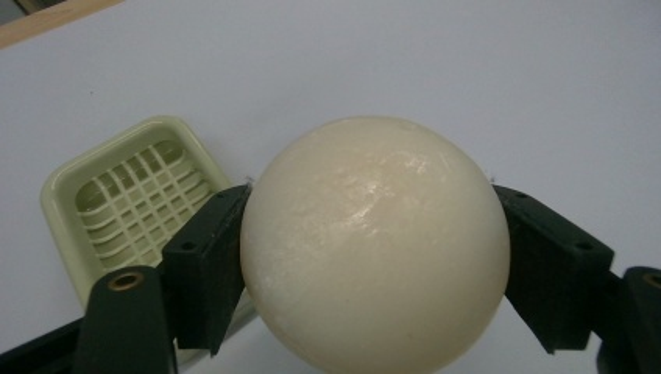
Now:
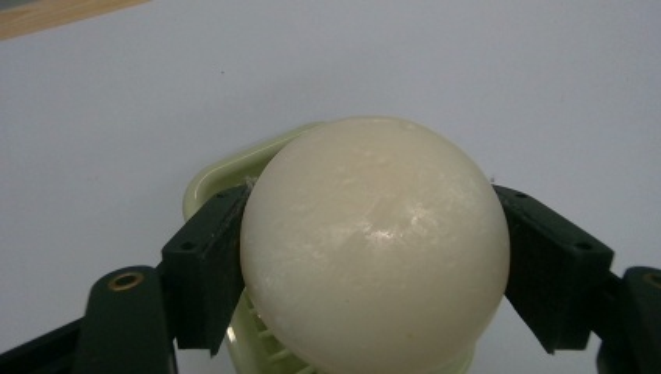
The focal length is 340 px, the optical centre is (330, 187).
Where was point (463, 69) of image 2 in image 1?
[294, 59]
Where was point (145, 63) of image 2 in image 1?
[18, 96]
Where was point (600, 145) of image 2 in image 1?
[402, 102]
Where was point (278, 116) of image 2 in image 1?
[138, 122]
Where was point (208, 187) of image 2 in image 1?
[61, 184]
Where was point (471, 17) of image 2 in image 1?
[302, 17]
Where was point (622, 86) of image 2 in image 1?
[421, 54]
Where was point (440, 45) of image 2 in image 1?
[275, 43]
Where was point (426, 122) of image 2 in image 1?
[262, 107]
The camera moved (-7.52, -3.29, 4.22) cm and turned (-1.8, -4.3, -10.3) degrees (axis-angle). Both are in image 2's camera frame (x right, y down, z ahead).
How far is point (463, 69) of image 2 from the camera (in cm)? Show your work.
In image 1: (294, 59)
Lens distortion: small
Corrected for the turn = (294, 59) rotated by (1.8, 4.3, 10.3) degrees = (344, 45)
Parallax in x = 344 - 463 = -119 px
Pixels from centre = 344 - 330 = 14 px
Depth = (focal length * move right - pixels from centre * move ahead) / parallax = (340 * (-7.52) - 14 * 4.22) / (-119) = (-2556.8 - 59.08) / (-119) = -2615.88 / (-119) = 22.0 cm
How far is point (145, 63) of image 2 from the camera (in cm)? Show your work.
In image 1: (18, 96)
Lens distortion: small
Corrected for the turn = (18, 96) rotated by (1.8, 4.3, 10.3) degrees = (79, 41)
Parallax in x = 79 - 145 = -66 px
Pixels from centre = 79 - 330 = -251 px
Depth = (focal length * move right - pixels from centre * move ahead) / parallax = (340 * (-7.52) - (-251) * 4.22) / (-66) = (-2556.8 - (-1059.22)) / (-66) = -1497.58 / (-66) = 22.7 cm
